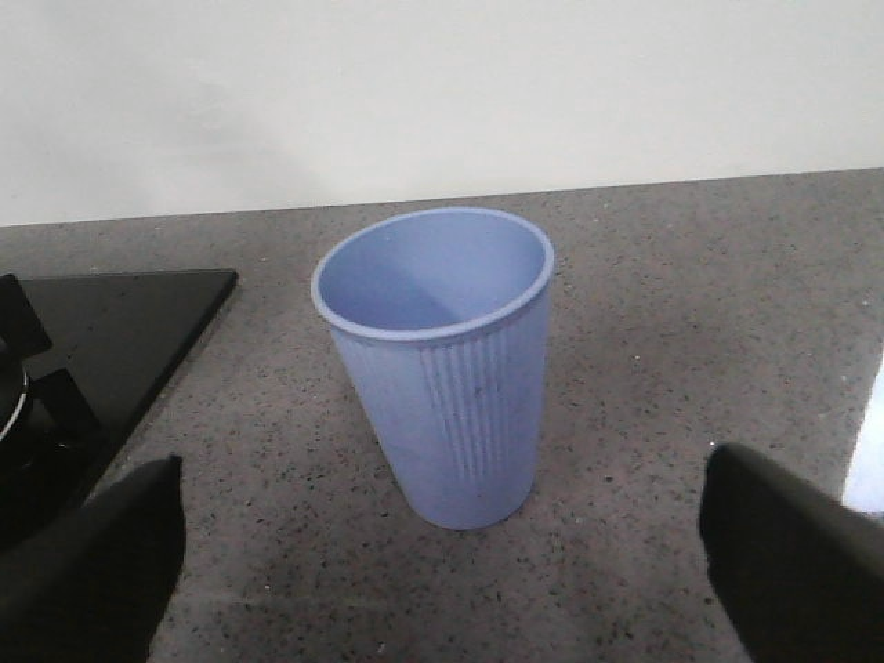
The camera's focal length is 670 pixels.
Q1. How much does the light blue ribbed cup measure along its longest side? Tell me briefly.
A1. Best guess, 0.116 m.

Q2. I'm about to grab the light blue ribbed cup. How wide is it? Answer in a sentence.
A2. That'd be about 0.069 m.

